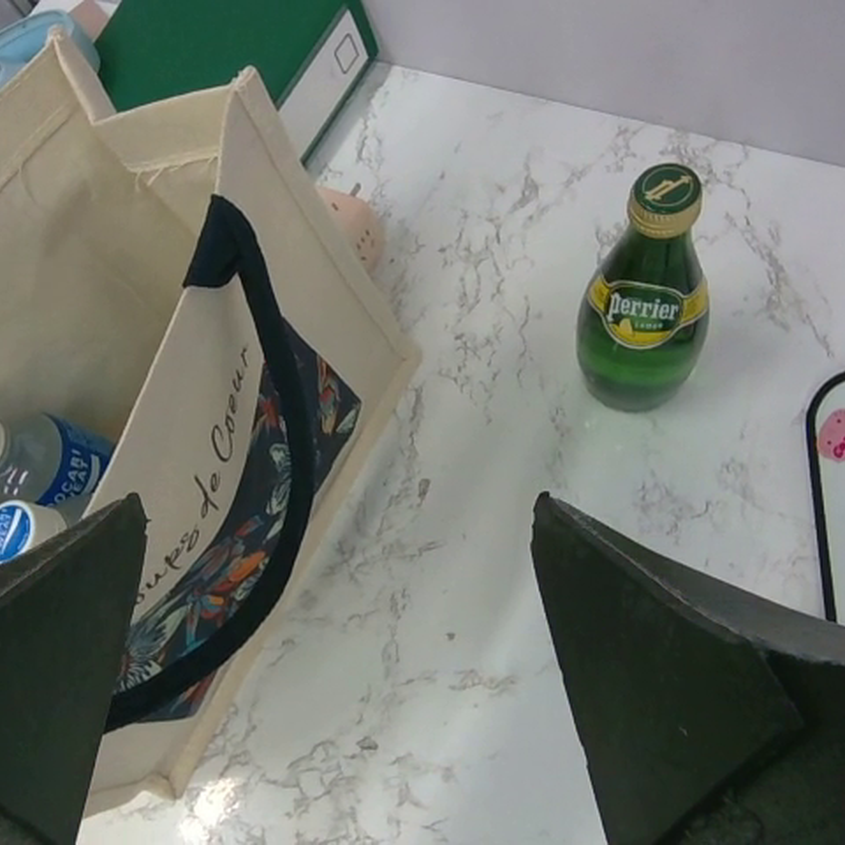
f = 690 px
- If the image were rotated by two quarter turns, would the Perrier bottle at (643, 312) sit on the left or right?
= left
- If the Perrier bottle at (643, 312) is the target, is a rightward correction in the camera view the wrong move?
= no
